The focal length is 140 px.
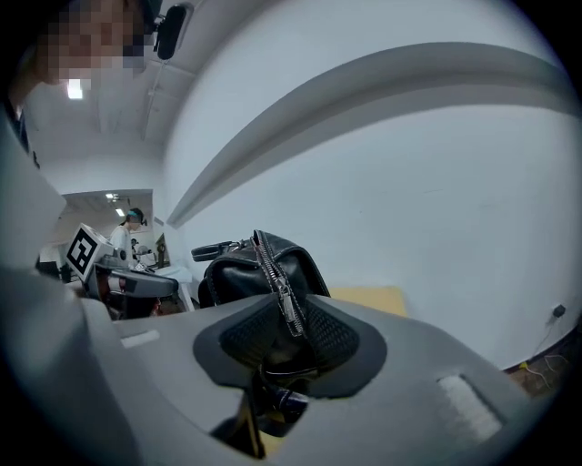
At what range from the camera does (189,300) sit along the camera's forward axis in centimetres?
115.5

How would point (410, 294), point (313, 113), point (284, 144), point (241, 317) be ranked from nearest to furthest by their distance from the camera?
point (241, 317), point (410, 294), point (313, 113), point (284, 144)

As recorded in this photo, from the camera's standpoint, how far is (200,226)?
3.814 feet

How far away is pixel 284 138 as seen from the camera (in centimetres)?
60.1

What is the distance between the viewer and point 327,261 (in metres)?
0.551

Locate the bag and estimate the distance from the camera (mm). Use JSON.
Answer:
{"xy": [249, 273], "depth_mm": 119}

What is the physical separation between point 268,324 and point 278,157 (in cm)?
68.5

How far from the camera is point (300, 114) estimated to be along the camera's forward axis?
1.611 feet

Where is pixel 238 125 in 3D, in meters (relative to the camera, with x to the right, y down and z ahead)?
(-0.240, -0.476, 0.524)

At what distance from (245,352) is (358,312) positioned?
2.90 inches

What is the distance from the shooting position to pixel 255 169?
0.722 metres

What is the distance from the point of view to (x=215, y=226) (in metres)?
1.016

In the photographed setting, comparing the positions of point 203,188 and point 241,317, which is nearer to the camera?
point 241,317

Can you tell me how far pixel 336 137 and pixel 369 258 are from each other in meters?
0.487

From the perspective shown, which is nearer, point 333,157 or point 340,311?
point 340,311

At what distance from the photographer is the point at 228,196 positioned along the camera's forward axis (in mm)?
878

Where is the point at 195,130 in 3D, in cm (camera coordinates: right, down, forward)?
(-74.7, -76.9, 81.4)

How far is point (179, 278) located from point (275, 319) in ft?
5.137
